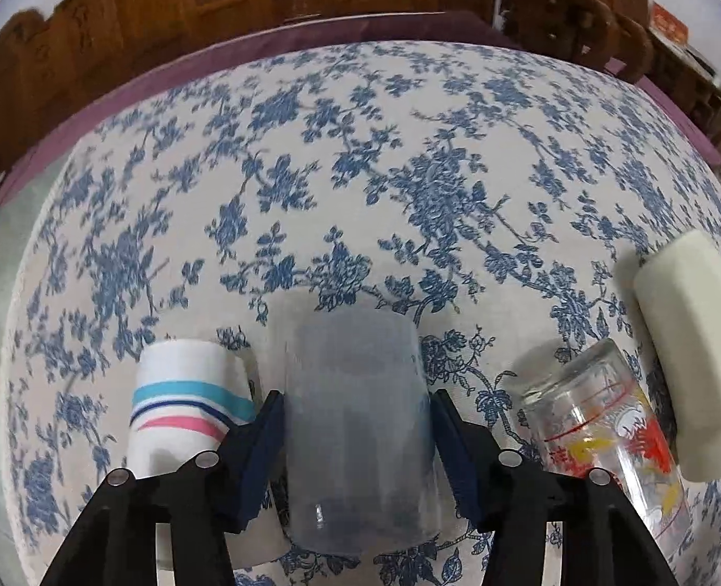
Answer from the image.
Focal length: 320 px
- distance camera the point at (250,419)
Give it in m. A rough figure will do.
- 0.12 metres
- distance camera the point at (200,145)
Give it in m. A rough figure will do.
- 0.24 metres
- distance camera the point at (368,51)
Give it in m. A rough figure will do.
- 0.31 metres
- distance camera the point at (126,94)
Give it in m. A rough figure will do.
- 0.61 metres
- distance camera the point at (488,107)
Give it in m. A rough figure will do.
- 0.25 metres
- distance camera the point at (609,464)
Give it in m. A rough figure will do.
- 0.08 metres
